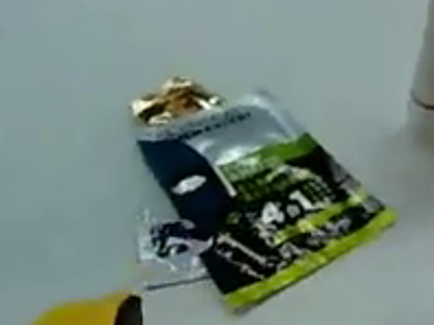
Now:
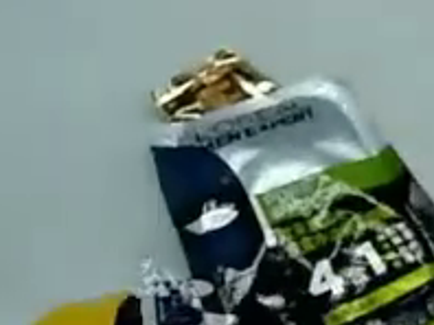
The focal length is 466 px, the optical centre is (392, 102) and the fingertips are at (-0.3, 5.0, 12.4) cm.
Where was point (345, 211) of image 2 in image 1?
[280, 173]
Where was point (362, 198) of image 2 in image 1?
[291, 165]
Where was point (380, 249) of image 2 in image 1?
[306, 194]
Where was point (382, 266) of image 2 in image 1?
[309, 204]
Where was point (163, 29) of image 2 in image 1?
[121, 56]
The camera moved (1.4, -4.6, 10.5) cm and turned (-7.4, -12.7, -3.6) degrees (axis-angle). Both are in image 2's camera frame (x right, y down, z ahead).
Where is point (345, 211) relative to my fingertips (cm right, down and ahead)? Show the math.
Same point in image 1: (280, 173)
Lens distortion: small
Corrected for the turn = (280, 173) rotated by (7.4, 12.7, 3.6) degrees = (384, 107)
Disparity in y = 107 - 211 = -104 px
Pixels from centre = 107 - 102 = 5 px
Depth = (focal length * move down - pixels from centre * move ahead) / disparity = (466 * (-4.6) - 5 * 10.5) / (-104) = (-2143.6 - 52.5) / (-104) = -2196.1 / (-104) = 21.1 cm
Right of the camera: about -2.2 cm
Down from the camera: about 5.1 cm
Offset = (right, down, depth) - fingertips = (-2.2, 5.1, 21.1) - (-0.3, 5.0, 12.4) = (-1.9, 0.1, 8.7) cm
Is that point where the fingertips would close? no
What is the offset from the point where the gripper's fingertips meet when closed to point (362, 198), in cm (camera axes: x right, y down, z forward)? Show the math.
Same point in image 1: (291, 165)
Lens distortion: small
Corrected for the turn = (291, 165) rotated by (7.4, 12.7, 3.6) degrees = (395, 100)
Disparity in y = 100 - 198 = -98 px
Pixels from centre = 100 - 102 = -2 px
Depth = (focal length * move down - pixels from centre * move ahead) / disparity = (466 * (-4.6) - (-2) * 10.5) / (-98) = (-2143.6 - (-21)) / (-98) = -2122.6 / (-98) = 21.7 cm
Right of the camera = (x - centre x) * depth / focal length = (362 - 392) * 21.7 / 466 = -1.4 cm
Down from the camera = (y - centre y) * depth / focal length = (198 - 102) * 21.7 / 466 = 4.5 cm
Offset = (right, down, depth) - fingertips = (-1.4, 4.5, 21.7) - (-0.3, 5.0, 12.4) = (-1.1, -0.5, 9.3) cm
Is that point where the fingertips would close? no
